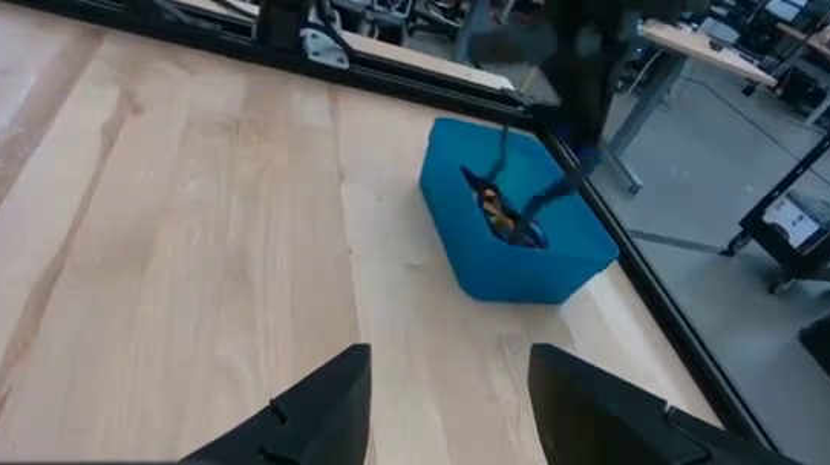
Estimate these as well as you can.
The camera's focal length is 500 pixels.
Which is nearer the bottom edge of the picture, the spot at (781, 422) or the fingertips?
the spot at (781, 422)
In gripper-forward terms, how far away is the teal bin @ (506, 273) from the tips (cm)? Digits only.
26.6
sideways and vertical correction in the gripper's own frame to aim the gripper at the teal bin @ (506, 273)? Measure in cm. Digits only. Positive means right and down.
[7.0, 7.5]
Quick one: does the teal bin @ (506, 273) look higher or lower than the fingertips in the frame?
higher
